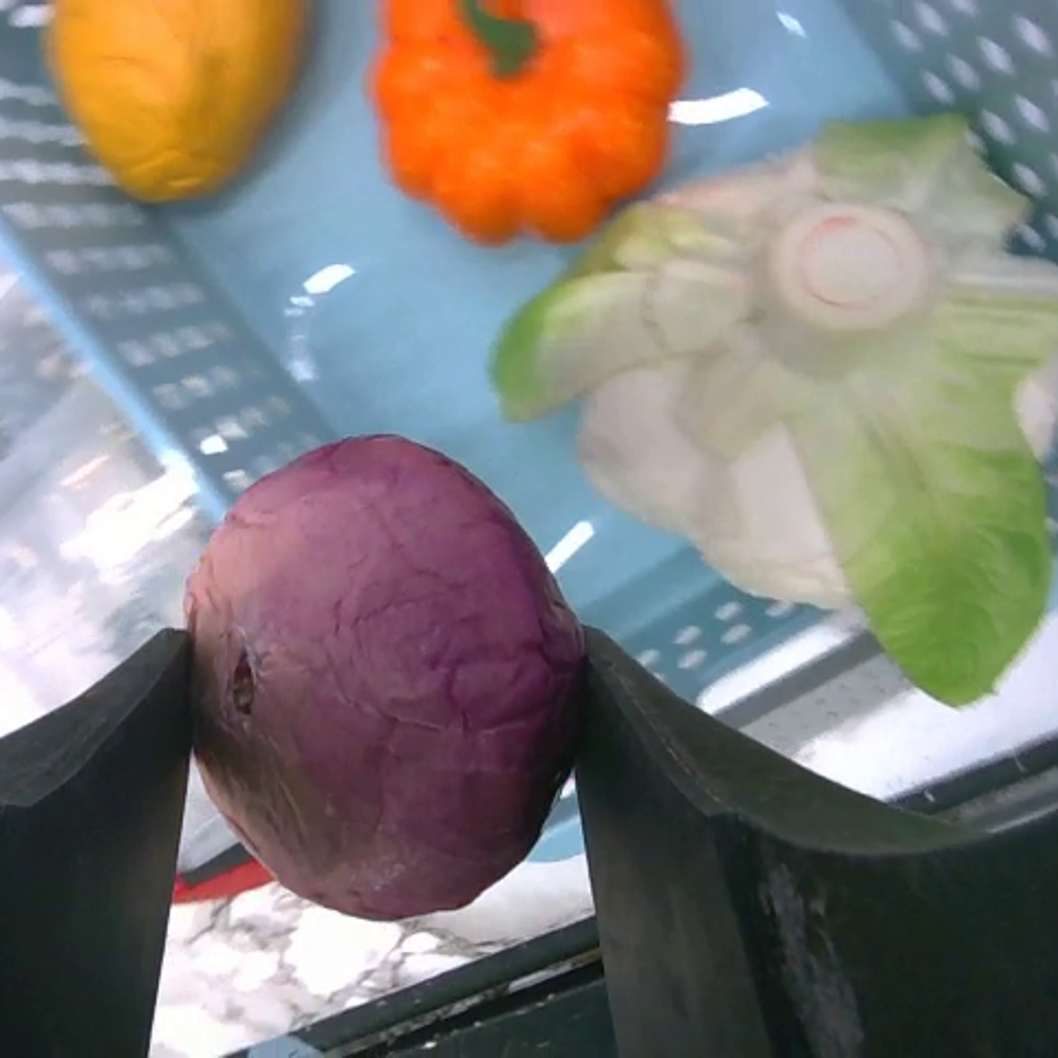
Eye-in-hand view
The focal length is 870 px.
I'd like to know the width of the pinkish-purple bulb located at (389, 638). Use mm. Digits only.
57
Who's closer to the camera, the orange pepper located at (521, 109) or the pinkish-purple bulb located at (389, 638)?
pinkish-purple bulb
Measure the straight-line distance from the orange pepper located at (521, 109) to the pinkish-purple bulb located at (389, 638). Use mm. Digits only.
152
